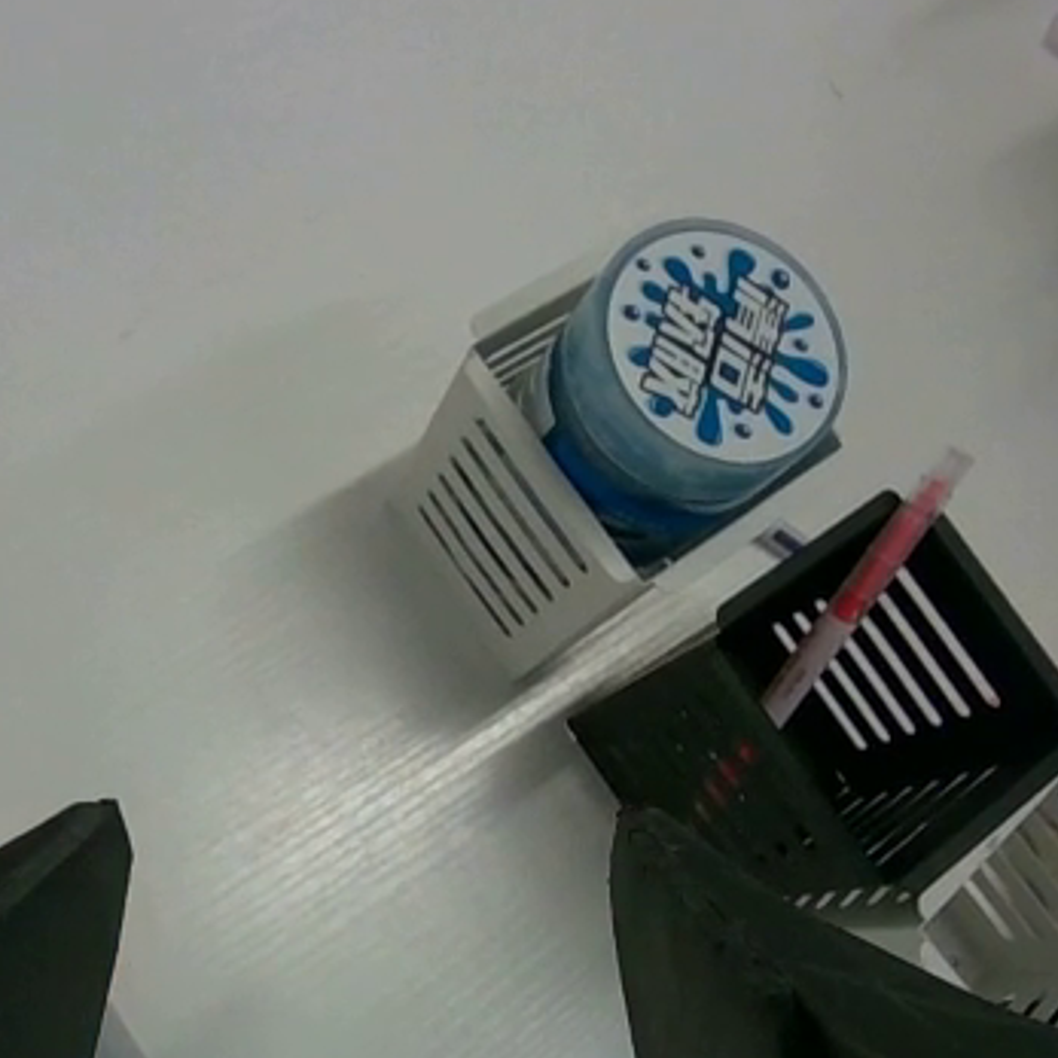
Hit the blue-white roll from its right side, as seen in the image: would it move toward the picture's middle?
yes
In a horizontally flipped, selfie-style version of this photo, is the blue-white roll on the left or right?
left
